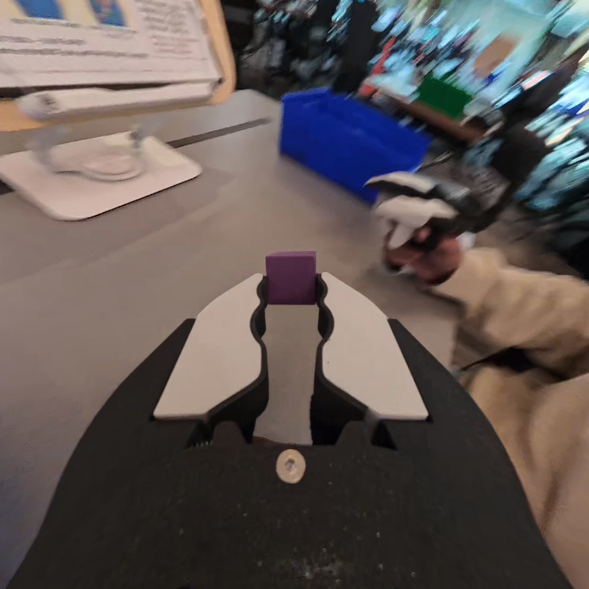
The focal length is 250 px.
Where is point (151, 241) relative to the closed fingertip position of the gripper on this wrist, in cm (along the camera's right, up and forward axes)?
(-18.3, 5.9, 17.5)

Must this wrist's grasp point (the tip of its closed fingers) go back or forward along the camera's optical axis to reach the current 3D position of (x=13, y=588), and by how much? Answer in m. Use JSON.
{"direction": "back", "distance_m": 0.105}

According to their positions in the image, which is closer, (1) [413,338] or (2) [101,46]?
(1) [413,338]

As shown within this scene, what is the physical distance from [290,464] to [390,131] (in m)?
0.73

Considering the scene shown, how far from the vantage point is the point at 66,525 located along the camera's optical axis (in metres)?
0.04

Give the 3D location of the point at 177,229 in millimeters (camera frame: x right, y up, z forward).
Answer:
(-162, 89, 342)

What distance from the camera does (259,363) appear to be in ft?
0.25

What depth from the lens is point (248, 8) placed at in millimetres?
2225

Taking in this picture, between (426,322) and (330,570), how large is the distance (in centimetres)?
37.1

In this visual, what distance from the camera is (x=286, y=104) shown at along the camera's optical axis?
487 mm

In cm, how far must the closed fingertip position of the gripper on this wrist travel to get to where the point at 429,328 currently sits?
29.1

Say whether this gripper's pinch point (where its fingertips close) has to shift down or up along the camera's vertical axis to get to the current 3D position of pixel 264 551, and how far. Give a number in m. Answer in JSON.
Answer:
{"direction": "down", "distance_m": 0.050}

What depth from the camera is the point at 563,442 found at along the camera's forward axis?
286 mm

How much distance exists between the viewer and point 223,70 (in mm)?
355

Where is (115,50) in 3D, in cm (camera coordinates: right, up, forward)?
(-18.0, 24.5, 24.8)

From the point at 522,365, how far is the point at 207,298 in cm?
57.7

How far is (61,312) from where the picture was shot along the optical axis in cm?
23.8

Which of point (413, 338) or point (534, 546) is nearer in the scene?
point (534, 546)

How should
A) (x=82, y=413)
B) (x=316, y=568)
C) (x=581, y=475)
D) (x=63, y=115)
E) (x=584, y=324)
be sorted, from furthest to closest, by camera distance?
(x=584, y=324)
(x=581, y=475)
(x=63, y=115)
(x=82, y=413)
(x=316, y=568)

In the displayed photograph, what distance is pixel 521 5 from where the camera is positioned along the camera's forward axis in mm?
3460

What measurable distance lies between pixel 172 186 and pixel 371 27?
2.52m

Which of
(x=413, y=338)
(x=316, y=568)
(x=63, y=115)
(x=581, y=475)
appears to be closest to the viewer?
(x=316, y=568)

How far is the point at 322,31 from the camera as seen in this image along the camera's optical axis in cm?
283.7

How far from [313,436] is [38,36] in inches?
16.42

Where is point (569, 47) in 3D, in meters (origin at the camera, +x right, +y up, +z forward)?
(3.637, 3.260, 3.264)

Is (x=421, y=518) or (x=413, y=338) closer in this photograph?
(x=421, y=518)

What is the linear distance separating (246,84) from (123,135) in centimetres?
350.1
